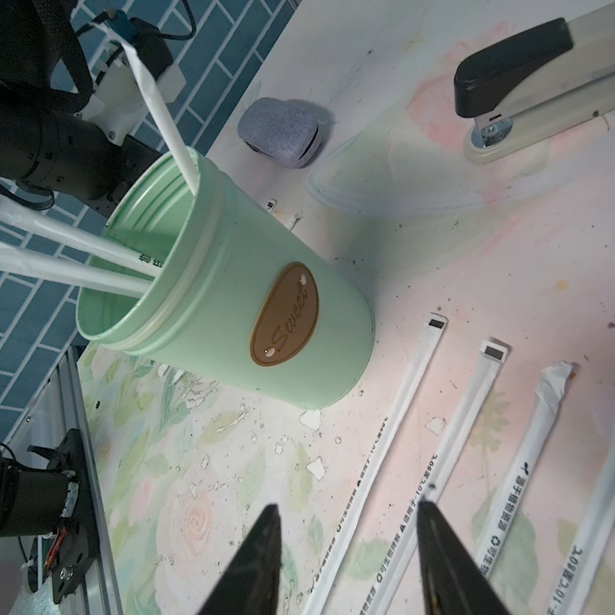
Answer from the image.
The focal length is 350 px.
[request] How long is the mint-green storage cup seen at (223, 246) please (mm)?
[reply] ~186 mm.
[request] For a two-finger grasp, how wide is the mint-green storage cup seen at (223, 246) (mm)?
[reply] ~91 mm.
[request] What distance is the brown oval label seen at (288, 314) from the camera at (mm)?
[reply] ~193 mm.
